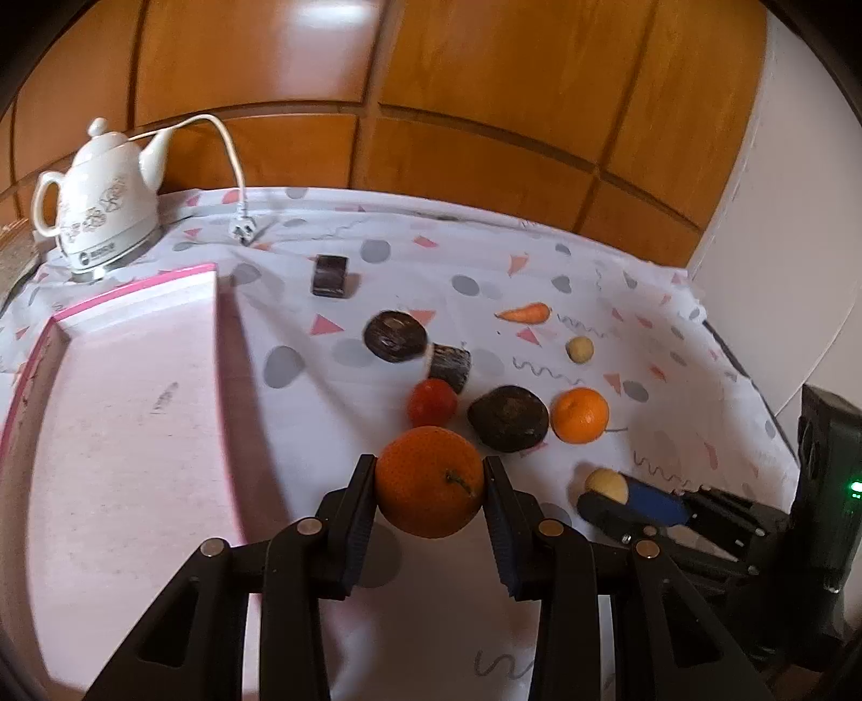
To make the orange seen at (429, 478) as far from the camera as the red tomato seen at (432, 403), which way would the orange seen at (429, 478) need to move, toward the camera or away from the camera?
Away from the camera
Assuming they are the same real size, which would fill more of this camera's frame, the orange seen at (429, 478) or the red tomato seen at (432, 403)?
The orange
